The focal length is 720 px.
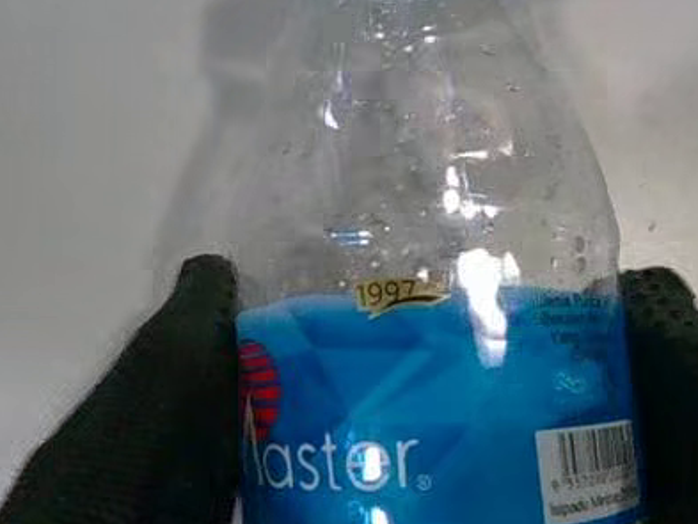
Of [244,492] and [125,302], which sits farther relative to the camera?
[125,302]

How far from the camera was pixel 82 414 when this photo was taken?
6.9 cm

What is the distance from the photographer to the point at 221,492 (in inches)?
3.10

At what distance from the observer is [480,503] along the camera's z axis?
70 millimetres

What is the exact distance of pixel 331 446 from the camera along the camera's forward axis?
0.236 feet

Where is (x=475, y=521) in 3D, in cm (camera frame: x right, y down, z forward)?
(1.2, 2.5, 6.9)

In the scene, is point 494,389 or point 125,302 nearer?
point 494,389

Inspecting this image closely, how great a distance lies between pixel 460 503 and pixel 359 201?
0.033 meters

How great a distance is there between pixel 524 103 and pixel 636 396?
3.6 centimetres

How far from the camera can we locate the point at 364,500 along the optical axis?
7.0 cm

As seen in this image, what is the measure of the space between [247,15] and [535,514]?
101 millimetres

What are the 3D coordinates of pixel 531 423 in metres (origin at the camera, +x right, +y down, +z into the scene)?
(0.018, 0.016, 0.071)

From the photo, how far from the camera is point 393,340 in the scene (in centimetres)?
7.3

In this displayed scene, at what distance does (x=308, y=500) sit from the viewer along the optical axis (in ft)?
0.237

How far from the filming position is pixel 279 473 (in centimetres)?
7.4

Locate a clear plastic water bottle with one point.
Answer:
[425, 277]
